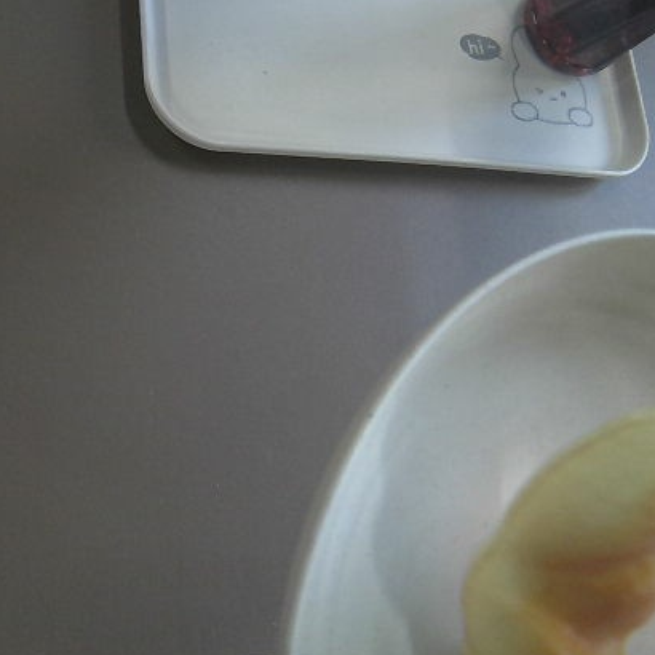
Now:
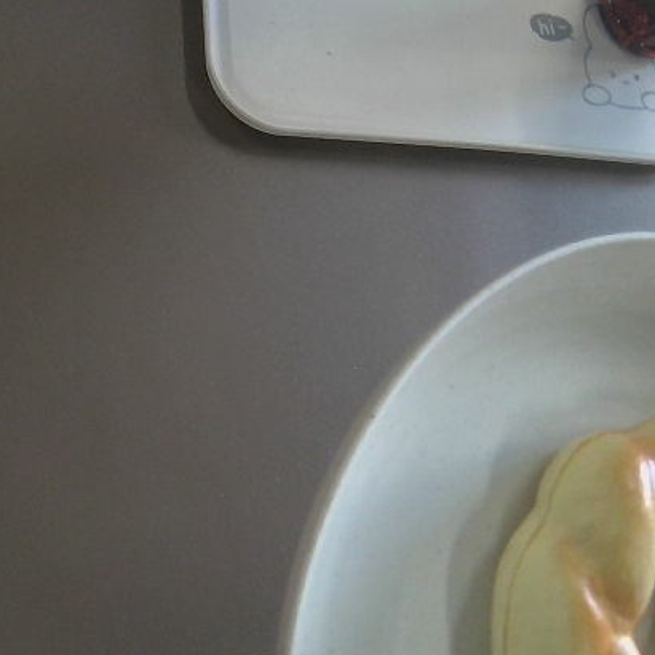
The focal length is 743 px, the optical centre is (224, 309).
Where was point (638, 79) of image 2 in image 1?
[564, 95]
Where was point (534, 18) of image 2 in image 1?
[464, 38]
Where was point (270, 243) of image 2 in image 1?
[211, 256]
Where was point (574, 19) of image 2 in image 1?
[502, 40]
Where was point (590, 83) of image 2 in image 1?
[518, 100]
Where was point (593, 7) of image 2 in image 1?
[520, 27]
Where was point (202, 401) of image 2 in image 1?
[144, 412]
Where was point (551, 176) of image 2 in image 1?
[484, 189]
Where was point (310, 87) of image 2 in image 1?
[248, 104]
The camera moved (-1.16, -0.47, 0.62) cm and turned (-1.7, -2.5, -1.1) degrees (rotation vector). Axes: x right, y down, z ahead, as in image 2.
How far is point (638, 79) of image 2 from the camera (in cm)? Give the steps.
Same point in image 1: (564, 95)
Lens distortion: small
Without the rotation = (564, 95) rotated by (1.7, 2.5, 1.1) degrees = (612, 73)
Shift in x = 612 − 638 = -26 px
Pixels from centre = 612 − 224 = 388 px
Depth = (focal length × move right − pixels from centre × move ahead) / shift = (743 × (-1.16) − 388 × 0.62) / (-26) = (-861.88 − 240.56) / (-26) = -1102.44 / (-26) = 42.4 cm
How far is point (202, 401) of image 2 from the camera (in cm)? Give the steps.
Same point in image 1: (144, 412)
Lens distortion: small
Without the rotation = (144, 412) rotated by (1.7, 2.5, 1.1) degrees = (175, 388)
Shift in x = 175 − 202 = -27 px
Pixels from centre = 175 − 224 = -49 px
Depth = (focal length × move right − pixels from centre × move ahead) / shift = (743 × (-1.16) − (-49) × 0.62) / (-27) = (-861.88 − (-30.38)) / (-27) = -831.5 / (-27) = 30.8 cm
